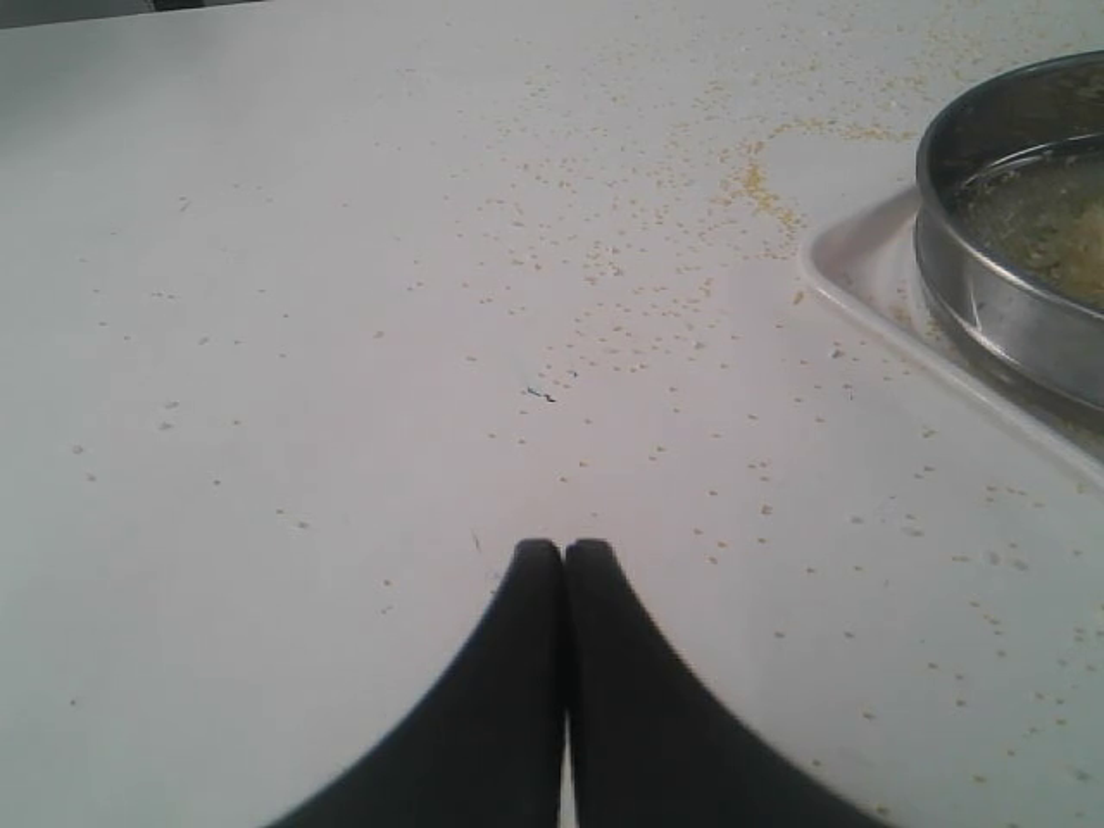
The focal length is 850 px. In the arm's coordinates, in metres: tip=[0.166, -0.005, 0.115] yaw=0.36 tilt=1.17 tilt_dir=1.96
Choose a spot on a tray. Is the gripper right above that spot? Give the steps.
Tray: at (865, 285)
Where the gripper would land: below the picture
Offset right in the picture ~ 0.119 m
Offset up in the picture ~ 0.211 m
Picture right, in the arm's axes = (cos(yaw), sin(yaw)) = (cos(0.36), sin(0.36)) = (0.936, 0.352)
Picture up, in the arm's axes = (-sin(yaw), cos(yaw)) = (-0.352, 0.936)
Move = offset right * picture right + offset up * picture up = 0.119 * (0.936, 0.352) + 0.211 * (-0.352, 0.936) = (0.037, 0.239) m
New position = tip + move = (0.166, -0.005) + (0.037, 0.239) = (0.203, 0.234) m
Length of the move = sqrt(0.037**2 + 0.239**2) = 0.242 m
Lined up (within 0.02 m)? 0.242 >= 0.02, so no
